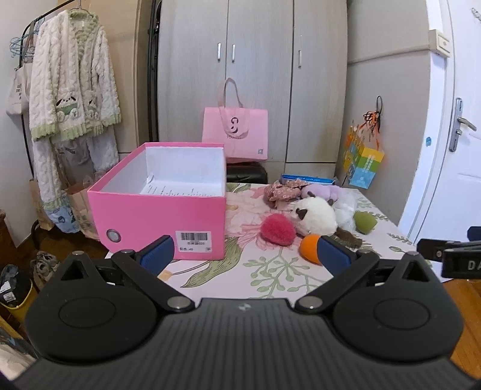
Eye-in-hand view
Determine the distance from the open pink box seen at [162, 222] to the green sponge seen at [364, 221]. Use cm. roughly 36.3 cm
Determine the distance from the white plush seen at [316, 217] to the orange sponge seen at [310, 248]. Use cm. roughly 6.1 cm
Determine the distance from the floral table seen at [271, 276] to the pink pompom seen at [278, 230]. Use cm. roughly 8.1 cm
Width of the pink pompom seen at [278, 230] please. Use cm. roughly 6.2 cm
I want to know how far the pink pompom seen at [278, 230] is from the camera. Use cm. roughly 35.4 cm
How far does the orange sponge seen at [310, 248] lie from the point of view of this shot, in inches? roughly 12.7 in
